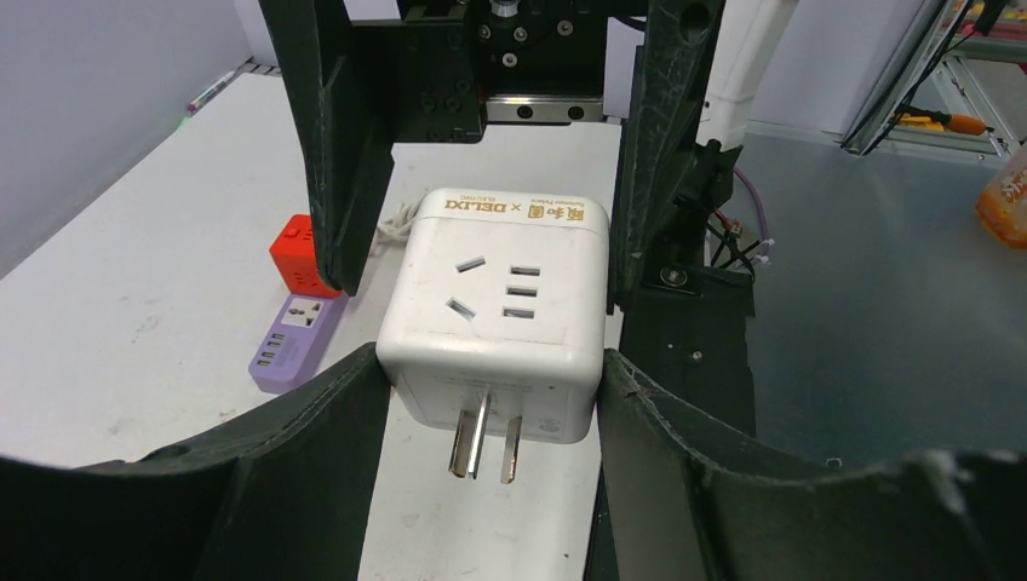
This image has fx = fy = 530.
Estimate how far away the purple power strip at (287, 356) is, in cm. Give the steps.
True span: about 10.4 cm
Edges: (270, 392), (317, 298)
Apparent span = sqrt((317 - 270)^2 + (392 - 298)^2) = 105 px
Depth = focal length * true span / apparent span = 530 * 10.4 / 105 = 52.5 cm
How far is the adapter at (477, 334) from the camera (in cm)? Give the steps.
True span: about 5.3 cm
Edges: (382, 328), (601, 344)
Apparent span = sqrt((601 - 382)^2 + (344 - 328)^2) = 220 px
Depth = focal length * true span / apparent span = 530 * 5.3 / 220 = 12.8 cm
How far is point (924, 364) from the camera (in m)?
0.533
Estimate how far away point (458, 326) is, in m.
0.125
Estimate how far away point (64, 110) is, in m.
0.658
